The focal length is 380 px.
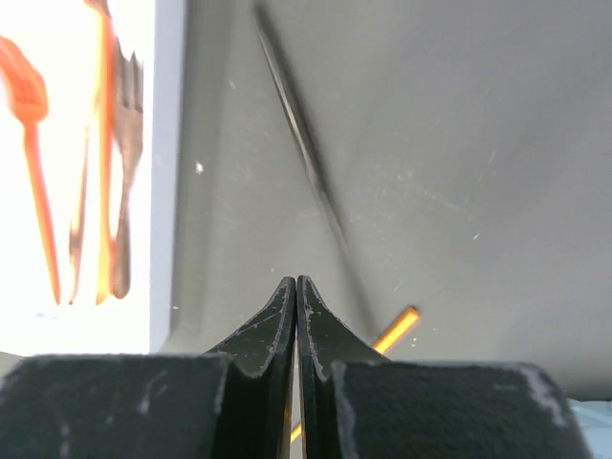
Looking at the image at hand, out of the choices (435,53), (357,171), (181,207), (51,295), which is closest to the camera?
(435,53)

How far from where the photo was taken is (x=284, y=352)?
0.253 ft

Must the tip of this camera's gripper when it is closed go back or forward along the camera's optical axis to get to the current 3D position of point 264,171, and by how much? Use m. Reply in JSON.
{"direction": "forward", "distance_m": 0.069}

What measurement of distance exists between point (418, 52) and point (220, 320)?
0.689 feet

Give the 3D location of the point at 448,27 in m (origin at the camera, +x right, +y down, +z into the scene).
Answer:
(0.068, -0.099, 0.178)

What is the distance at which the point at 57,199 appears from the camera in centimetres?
23.6

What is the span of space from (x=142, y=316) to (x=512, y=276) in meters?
0.252

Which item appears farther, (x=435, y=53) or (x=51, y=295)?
(x=51, y=295)

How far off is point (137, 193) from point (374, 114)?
0.487ft

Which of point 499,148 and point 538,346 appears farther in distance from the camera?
point 538,346

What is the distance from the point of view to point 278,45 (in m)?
0.189

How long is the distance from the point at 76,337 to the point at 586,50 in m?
0.372

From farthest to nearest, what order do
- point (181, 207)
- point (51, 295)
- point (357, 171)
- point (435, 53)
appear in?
point (51, 295)
point (181, 207)
point (357, 171)
point (435, 53)

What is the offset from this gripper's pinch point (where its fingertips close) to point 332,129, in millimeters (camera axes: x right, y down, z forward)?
(18, -76, 55)

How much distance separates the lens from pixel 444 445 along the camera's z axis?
0.029m

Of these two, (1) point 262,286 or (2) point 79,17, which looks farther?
(1) point 262,286

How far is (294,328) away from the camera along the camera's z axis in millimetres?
97

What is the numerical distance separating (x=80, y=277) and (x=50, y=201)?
5.7 centimetres

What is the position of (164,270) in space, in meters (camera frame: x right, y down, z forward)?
(-0.095, 0.025, 0.253)

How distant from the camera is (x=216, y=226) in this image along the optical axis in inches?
9.32

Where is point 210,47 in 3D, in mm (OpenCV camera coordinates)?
(-49, -96, 193)

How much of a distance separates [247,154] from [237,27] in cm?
6.5

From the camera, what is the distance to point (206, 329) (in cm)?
27.4

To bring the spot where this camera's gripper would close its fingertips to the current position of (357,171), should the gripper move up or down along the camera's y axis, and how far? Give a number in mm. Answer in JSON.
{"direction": "up", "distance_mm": 55}

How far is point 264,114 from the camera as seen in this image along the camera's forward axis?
0.205 meters

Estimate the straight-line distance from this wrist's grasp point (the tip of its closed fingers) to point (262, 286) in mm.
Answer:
108

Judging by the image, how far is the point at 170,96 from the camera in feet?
0.667
